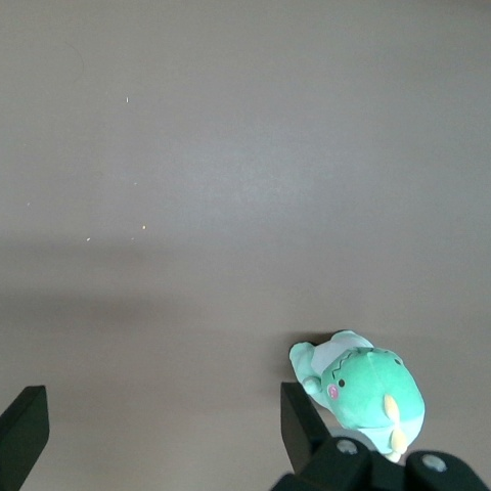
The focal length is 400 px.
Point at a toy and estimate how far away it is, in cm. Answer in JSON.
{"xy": [362, 393], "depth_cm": 41.6}
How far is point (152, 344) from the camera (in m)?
0.585
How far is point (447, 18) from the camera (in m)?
0.541
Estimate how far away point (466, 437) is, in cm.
60.6
